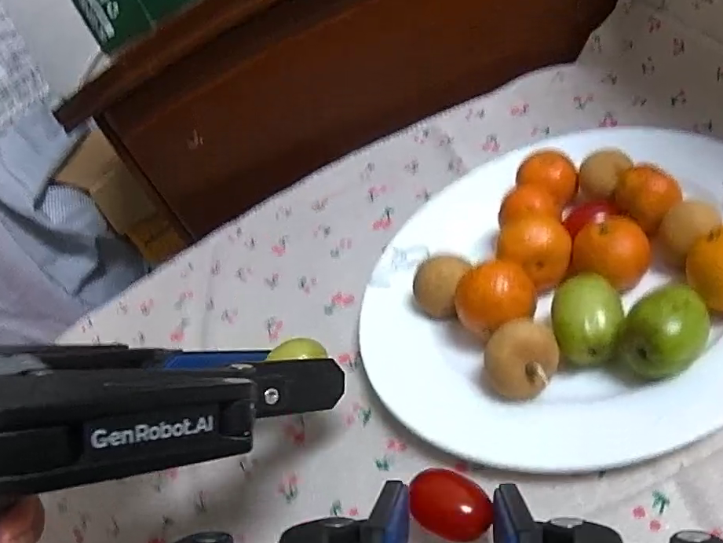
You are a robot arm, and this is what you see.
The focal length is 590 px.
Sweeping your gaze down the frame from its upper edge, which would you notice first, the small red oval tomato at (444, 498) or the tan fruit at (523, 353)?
the tan fruit
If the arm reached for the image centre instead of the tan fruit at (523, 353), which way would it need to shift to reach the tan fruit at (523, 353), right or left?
right
